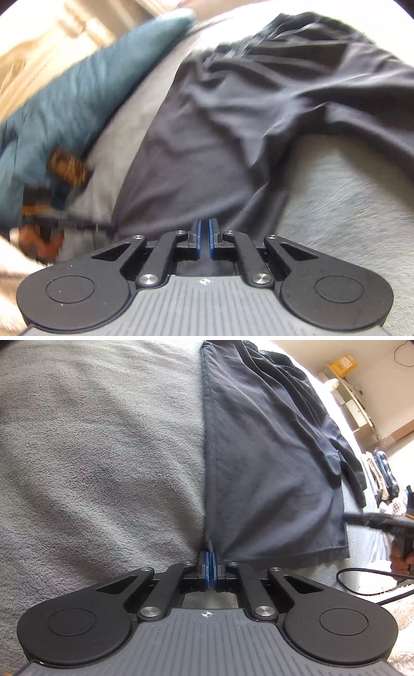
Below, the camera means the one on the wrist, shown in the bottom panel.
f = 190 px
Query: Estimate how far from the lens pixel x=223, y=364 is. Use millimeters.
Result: 229 mm.
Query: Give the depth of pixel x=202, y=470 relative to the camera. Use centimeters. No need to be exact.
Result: Estimated at 16 cm.
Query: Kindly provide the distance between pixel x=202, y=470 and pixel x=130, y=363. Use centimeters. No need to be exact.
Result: I'd say 15 cm.
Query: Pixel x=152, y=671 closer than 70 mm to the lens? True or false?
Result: True.
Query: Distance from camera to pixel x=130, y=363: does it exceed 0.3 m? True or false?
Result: False.
